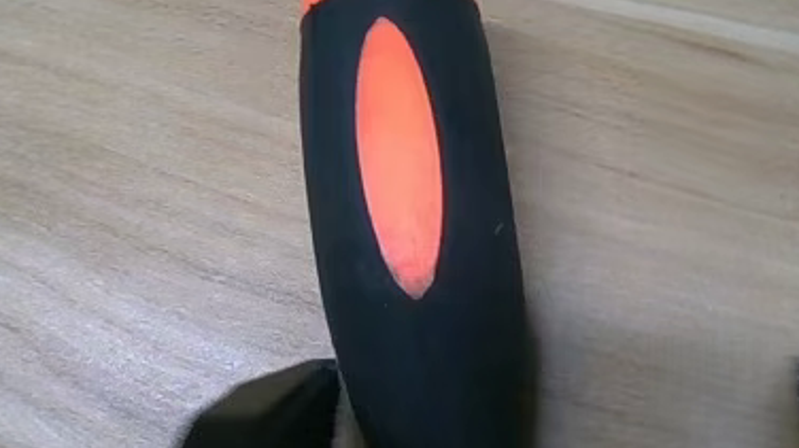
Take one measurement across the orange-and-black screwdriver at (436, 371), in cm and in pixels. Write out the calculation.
Actual size ~ 2.1 cm
Opposite edges: (346, 385), (525, 359)
Size in the image = sqrt((525 - 346)**2 + (385 - 359)**2) = 181 px
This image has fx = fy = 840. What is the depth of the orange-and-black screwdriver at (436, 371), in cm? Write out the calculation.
Depth = focal length * actual size / size in the image = 840 * 2.1 / 181 = 9.7 cm
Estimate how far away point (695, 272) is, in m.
0.112
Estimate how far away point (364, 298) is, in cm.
9.3
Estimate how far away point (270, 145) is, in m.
0.121
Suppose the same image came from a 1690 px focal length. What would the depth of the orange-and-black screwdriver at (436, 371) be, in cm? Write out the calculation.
Depth = focal length * actual size / size in the image = 1690 * 2.1 / 181 = 19.6 cm
